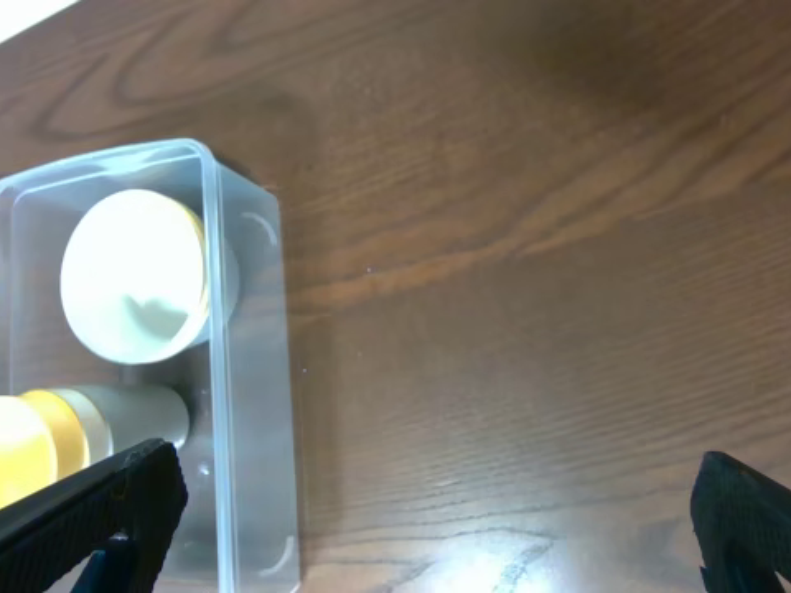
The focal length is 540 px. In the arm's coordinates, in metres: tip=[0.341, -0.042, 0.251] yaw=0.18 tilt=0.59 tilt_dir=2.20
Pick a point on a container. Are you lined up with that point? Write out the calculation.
Container: pixel (234, 549)
Spot straight below the gripper: (545, 387)
Error right in the picture ≈ -0.163 m
Error up in the picture ≈ -0.088 m
Picture right, in the arm's axes = (cos(yaw), sin(yaw)) = (cos(0.18), sin(0.18)) = (0.984, 0.179)
Picture up, in the arm's axes = (-sin(yaw), cos(yaw)) = (-0.179, 0.984)
Move = error right × picture right + error up × picture up = -0.163 × (0.984, 0.179) + (-0.088) × (-0.179, 0.984) = (-0.145, -0.116) m
Target = tip + move = (0.341, -0.042) + (-0.145, -0.116) = (0.196, -0.158) m
Length of the move = √((-0.145)² + (-0.116)²) = 0.186 m
Lined up (within 0.02 m)? 0.186 ≥ 0.02, so no
